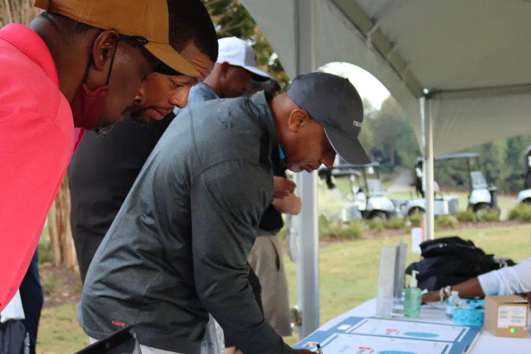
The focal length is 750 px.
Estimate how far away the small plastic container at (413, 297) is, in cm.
306.2
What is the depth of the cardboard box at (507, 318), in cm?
270.1
